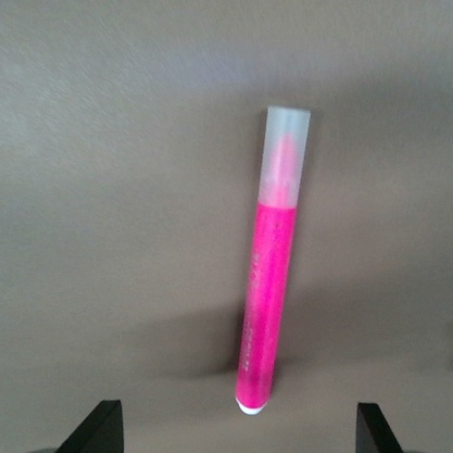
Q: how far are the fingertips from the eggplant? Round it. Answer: The camera can't see the eggplant from here.
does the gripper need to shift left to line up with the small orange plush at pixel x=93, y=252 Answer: I can't answer that: there isn't a small orange plush in the photo.
Which way and how far, horizontally and vertically, to line the fingers up with the pink pen at pixel x=272, y=309? Round it. Answer: Shift 1 cm right and 4 cm up.
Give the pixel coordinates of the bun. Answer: I don't see a bun.
